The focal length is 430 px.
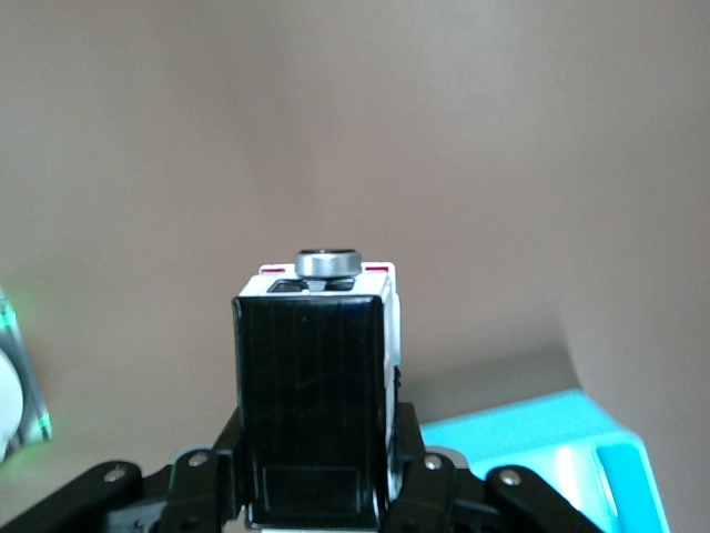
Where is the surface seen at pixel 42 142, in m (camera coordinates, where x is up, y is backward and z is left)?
(0.126, -0.428, 0.318)

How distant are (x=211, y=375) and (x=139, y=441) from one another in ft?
0.421

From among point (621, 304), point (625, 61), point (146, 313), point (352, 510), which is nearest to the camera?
point (352, 510)

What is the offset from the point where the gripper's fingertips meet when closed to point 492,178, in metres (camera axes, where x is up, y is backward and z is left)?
(0.139, -0.211, -0.128)

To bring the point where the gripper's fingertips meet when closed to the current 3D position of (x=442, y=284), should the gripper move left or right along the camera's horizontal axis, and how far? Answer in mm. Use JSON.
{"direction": "right", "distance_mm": 88}

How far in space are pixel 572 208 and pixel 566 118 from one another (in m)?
0.076

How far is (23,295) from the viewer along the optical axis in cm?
46.6

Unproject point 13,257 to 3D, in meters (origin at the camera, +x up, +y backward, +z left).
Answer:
(0.012, -0.458, 0.371)

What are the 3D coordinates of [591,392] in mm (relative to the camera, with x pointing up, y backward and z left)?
(-117, -402, -221)

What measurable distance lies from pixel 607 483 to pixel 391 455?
389 millimetres

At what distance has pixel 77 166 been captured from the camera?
427 millimetres

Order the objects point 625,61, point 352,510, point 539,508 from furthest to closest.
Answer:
point 625,61 > point 352,510 > point 539,508

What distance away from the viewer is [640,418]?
399 mm

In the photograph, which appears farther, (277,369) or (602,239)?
(602,239)

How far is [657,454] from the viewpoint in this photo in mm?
403

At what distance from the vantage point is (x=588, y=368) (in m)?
0.396

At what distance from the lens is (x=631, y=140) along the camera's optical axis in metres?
0.356

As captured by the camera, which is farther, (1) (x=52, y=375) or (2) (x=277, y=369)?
(1) (x=52, y=375)

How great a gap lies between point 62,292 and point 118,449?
0.187 m

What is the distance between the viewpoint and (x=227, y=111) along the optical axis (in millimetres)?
398

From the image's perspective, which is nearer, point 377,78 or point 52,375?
point 377,78

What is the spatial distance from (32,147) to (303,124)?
0.928 ft

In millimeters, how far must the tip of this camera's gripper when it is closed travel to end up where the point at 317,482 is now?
43

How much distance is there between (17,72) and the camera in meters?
0.425

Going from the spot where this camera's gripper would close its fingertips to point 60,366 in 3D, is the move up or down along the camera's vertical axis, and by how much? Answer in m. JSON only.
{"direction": "down", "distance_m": 0.051}

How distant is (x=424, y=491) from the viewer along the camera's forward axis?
0.333 ft

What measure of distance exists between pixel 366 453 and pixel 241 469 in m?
0.039
